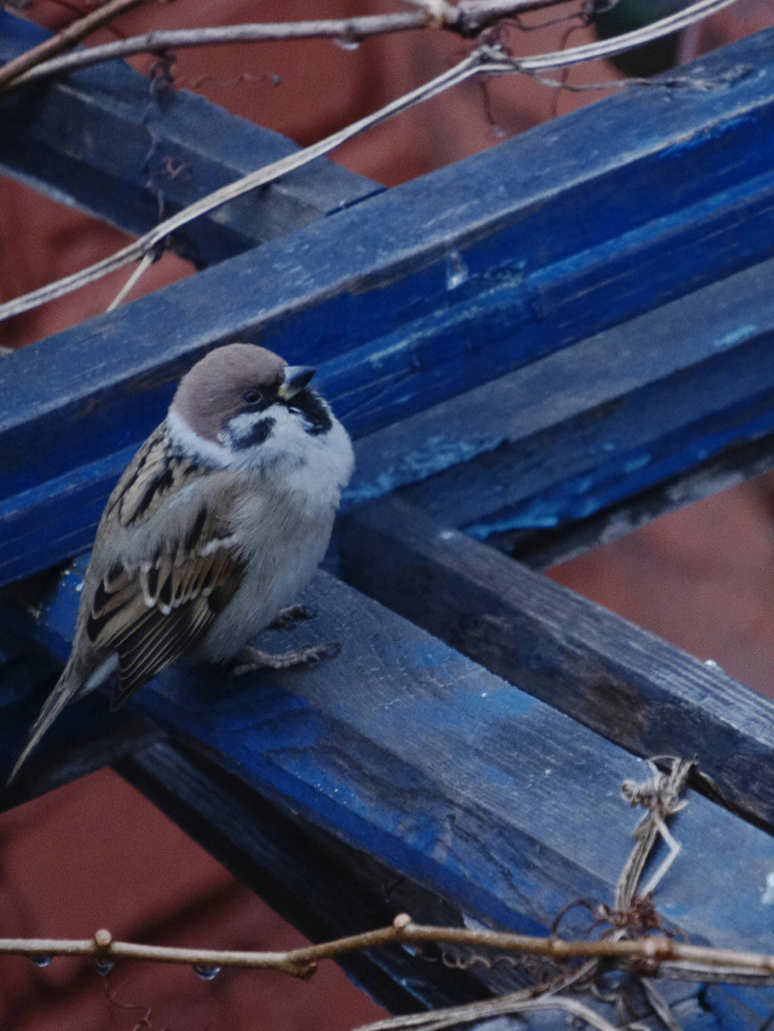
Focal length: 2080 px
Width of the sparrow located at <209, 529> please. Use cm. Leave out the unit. 6.5
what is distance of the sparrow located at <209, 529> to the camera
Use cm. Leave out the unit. 49.9
